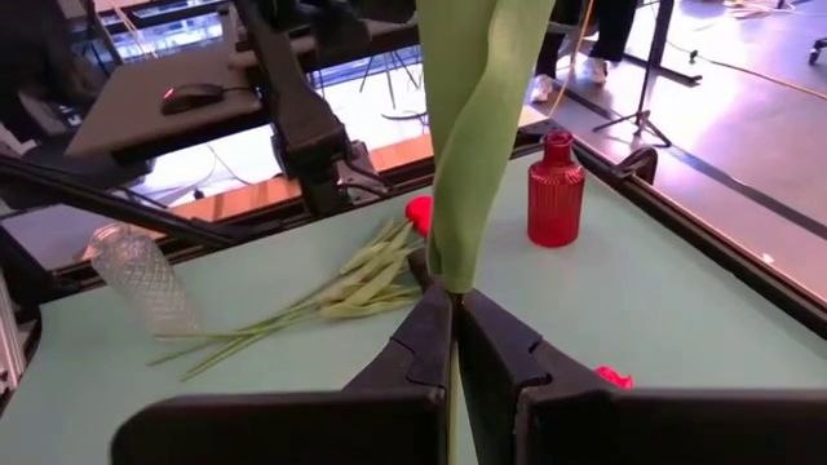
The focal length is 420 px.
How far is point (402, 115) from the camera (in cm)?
287.1
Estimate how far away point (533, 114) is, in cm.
73.7
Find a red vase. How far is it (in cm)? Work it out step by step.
Pixel: (556, 191)
Edge pixels: (556, 129), (556, 247)
Size in the image = 247 − 129 = 118 px
Physical size ≈ 13.3 cm
Distance from the camera = focal length × physical size ÷ size in the image = 420 × 13.3 ÷ 118 = 47.3 cm
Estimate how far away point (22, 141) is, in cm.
177.2
